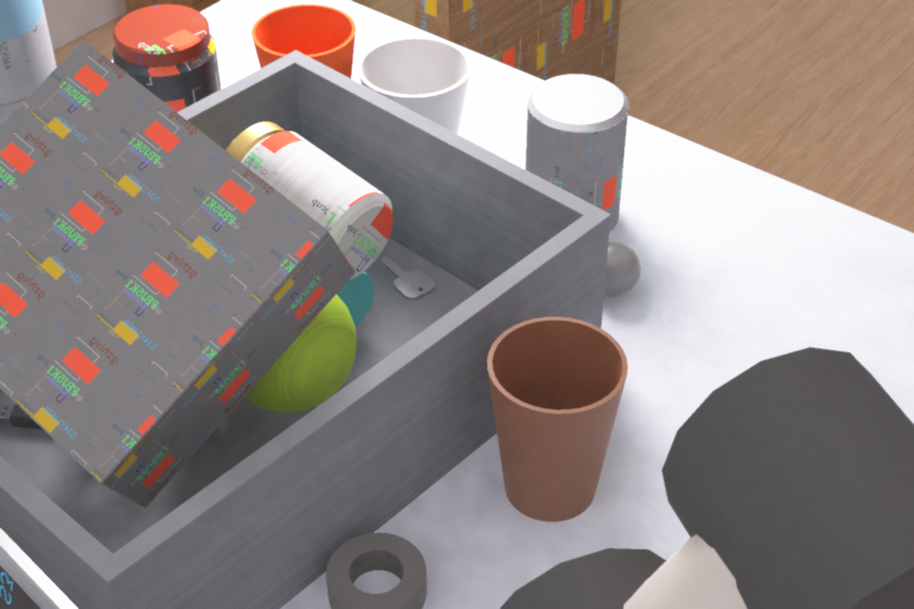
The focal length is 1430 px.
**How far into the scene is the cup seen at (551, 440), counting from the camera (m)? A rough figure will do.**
0.82 m

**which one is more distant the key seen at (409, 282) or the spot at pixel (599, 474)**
the key seen at (409, 282)

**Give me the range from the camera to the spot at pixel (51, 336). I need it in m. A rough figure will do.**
0.79 m

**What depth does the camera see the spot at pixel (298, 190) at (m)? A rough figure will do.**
0.93 m

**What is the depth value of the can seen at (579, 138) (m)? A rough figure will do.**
1.02 m

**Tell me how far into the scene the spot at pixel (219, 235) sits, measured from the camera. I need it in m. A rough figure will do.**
0.79 m

